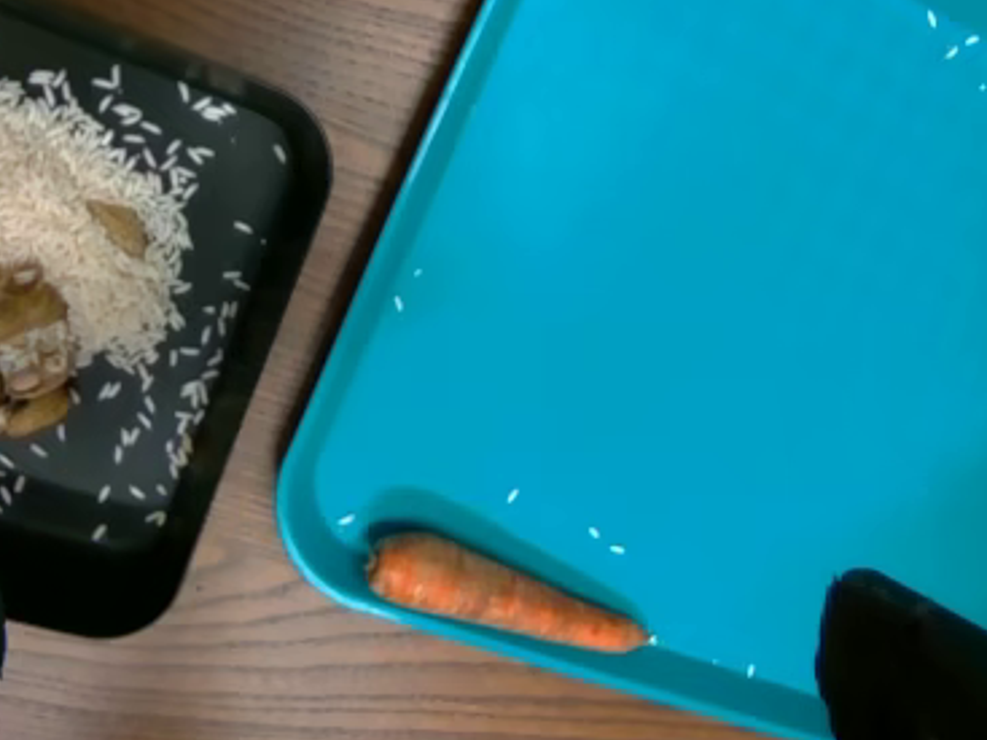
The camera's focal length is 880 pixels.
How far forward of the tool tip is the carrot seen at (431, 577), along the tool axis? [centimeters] 16.8 centimetres
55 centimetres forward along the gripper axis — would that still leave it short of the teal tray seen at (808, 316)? no
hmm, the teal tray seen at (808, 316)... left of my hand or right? right
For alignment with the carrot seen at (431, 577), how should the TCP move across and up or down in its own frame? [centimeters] 0.7 centimetres to the right, 15.9 centimetres down
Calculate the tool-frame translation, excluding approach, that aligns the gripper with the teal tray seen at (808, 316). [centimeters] 15.5 centimetres to the right, 8.6 centimetres down
